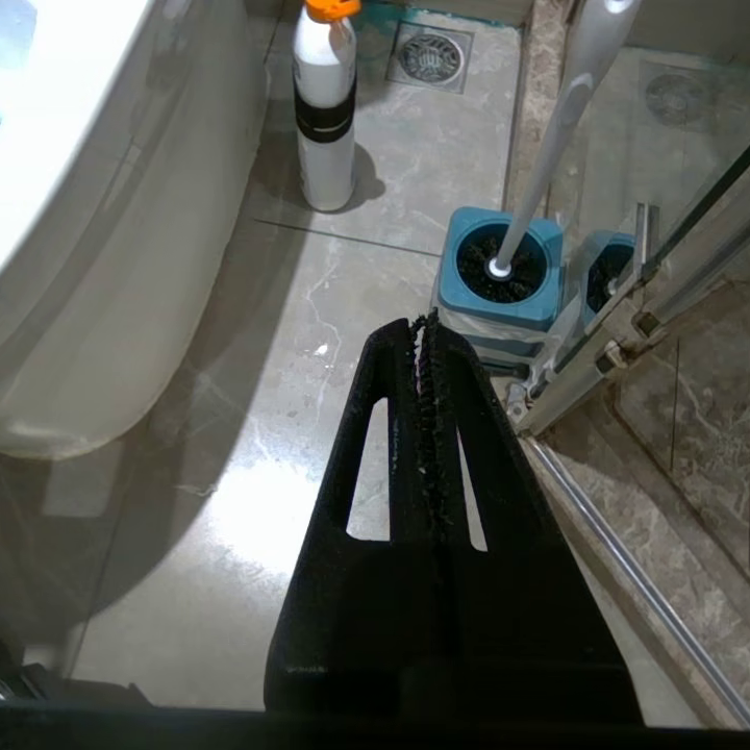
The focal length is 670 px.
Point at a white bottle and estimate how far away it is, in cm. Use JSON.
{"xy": [325, 34], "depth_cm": 56.3}
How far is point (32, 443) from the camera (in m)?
0.642
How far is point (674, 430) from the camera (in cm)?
69.3
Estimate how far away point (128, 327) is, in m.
0.616
